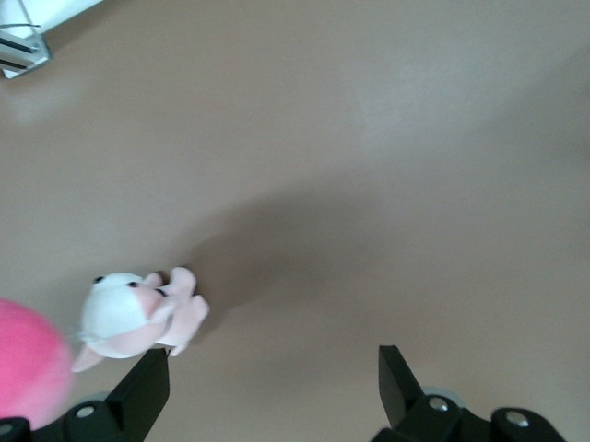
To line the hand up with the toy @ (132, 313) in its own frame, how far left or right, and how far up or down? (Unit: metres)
Left by 0.196 m / down by 0.089 m.
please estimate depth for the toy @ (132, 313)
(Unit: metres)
0.452 m.
